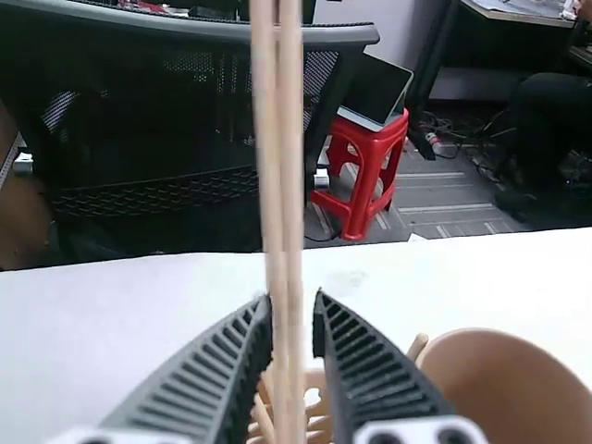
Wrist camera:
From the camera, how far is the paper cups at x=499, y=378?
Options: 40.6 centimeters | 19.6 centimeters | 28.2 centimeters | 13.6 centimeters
19.6 centimeters
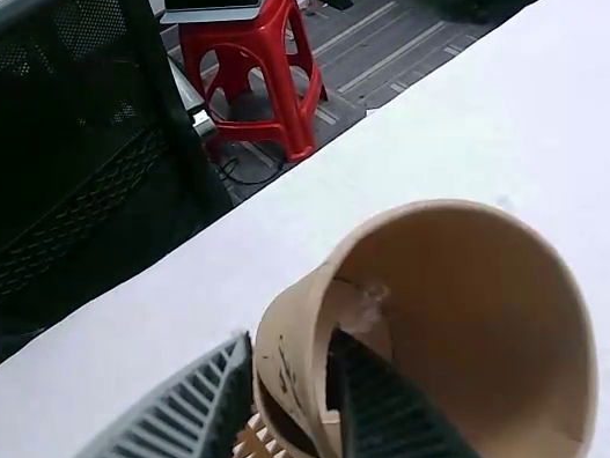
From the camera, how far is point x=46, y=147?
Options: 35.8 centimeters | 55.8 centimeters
55.8 centimeters
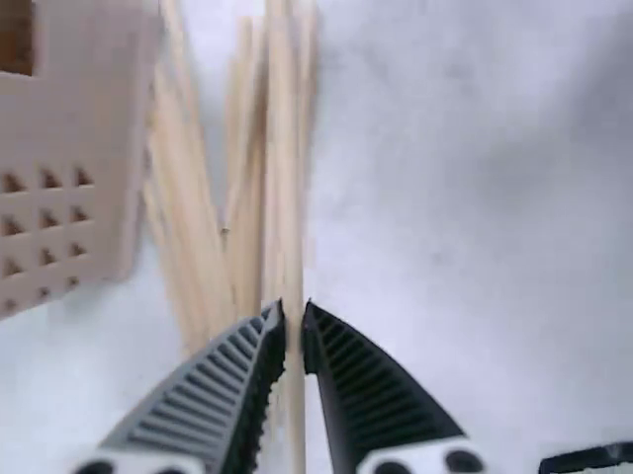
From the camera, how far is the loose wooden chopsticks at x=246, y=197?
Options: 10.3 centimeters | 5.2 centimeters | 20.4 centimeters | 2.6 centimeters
20.4 centimeters
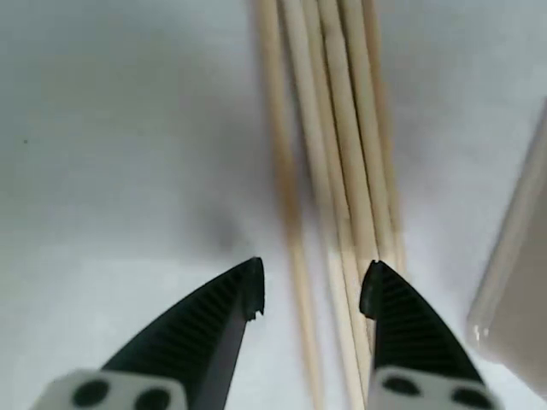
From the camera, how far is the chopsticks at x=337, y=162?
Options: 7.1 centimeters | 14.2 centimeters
14.2 centimeters
